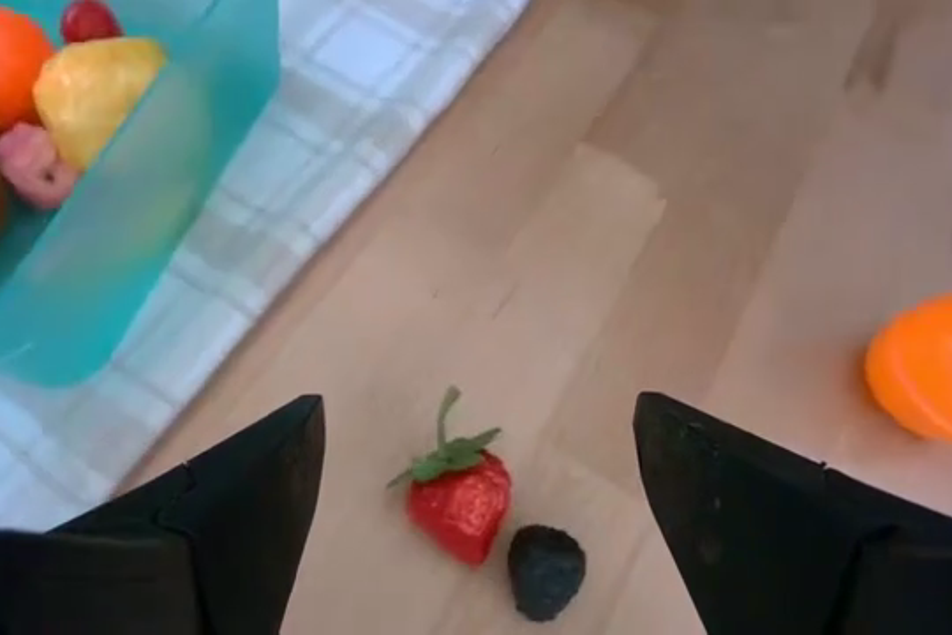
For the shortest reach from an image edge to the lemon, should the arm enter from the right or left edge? left
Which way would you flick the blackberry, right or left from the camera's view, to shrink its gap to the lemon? left
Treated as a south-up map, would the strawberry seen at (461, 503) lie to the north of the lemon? yes
